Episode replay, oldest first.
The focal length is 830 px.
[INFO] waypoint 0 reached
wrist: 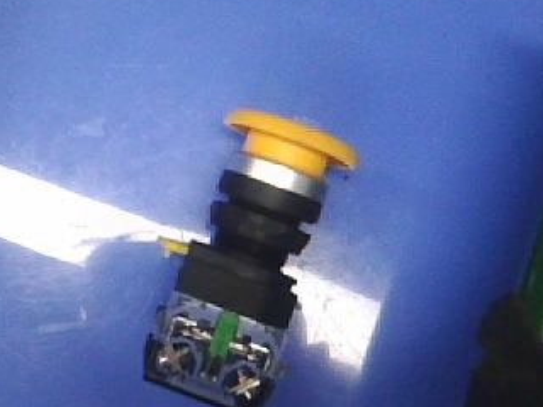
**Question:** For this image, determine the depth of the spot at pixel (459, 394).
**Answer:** The spot at pixel (459, 394) appears at a camera distance of 0.244 metres.

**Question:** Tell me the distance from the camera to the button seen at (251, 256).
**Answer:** In this image, the depth of the button seen at (251, 256) is roughly 0.218 metres.

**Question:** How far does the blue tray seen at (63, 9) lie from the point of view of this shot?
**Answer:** The camera's distance to the blue tray seen at (63, 9) comes out to 0.242 metres.

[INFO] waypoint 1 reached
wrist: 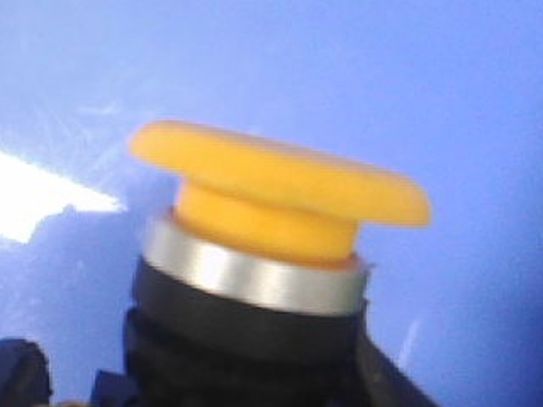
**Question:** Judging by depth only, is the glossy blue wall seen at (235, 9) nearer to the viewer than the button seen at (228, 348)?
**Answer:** No.

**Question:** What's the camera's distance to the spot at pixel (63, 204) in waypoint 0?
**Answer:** The camera sees the spot at pixel (63, 204) in waypoint 0 at a depth of 0.237 metres.

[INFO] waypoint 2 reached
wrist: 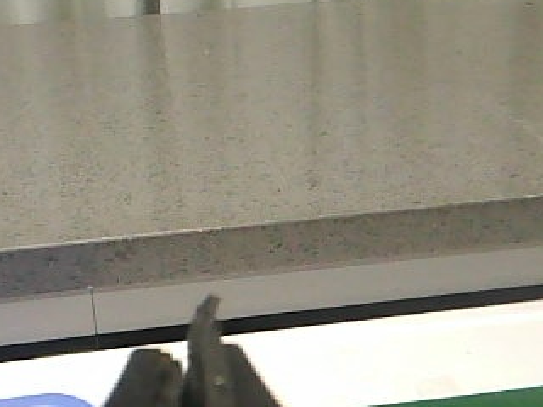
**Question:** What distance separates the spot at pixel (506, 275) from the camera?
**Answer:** In this image, the depth of the spot at pixel (506, 275) is roughly 0.660 metres.

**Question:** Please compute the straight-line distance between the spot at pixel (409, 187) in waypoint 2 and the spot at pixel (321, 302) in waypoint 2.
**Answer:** As the crow flies, the spot at pixel (409, 187) in waypoint 2 to the spot at pixel (321, 302) in waypoint 2 is 0.108 metres.

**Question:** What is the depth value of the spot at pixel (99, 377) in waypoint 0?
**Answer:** The camera depth at the spot at pixel (99, 377) in waypoint 0 is 0.235 metres.

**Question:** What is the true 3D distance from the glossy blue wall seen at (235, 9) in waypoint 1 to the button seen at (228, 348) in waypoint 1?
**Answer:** The real-world distance between the glossy blue wall seen at (235, 9) in waypoint 1 and the button seen at (228, 348) in waypoint 1 is approximately 0.114 metres.

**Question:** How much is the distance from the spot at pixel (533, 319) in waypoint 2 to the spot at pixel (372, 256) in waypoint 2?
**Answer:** The actual distance between the spot at pixel (533, 319) in waypoint 2 and the spot at pixel (372, 256) in waypoint 2 is close to 0.136 metres.

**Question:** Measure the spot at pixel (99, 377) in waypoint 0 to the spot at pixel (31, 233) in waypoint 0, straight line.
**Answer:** The distance separating the spot at pixel (99, 377) in waypoint 0 and the spot at pixel (31, 233) in waypoint 0 is roughly 0.046 metres.

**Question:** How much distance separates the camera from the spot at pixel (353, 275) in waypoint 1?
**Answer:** The distance from the camera to the spot at pixel (353, 275) in waypoint 1 is 0.105 metres.

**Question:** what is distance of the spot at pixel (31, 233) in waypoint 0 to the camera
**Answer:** The spot at pixel (31, 233) in waypoint 0 appears at a camera distance of 0.236 metres.

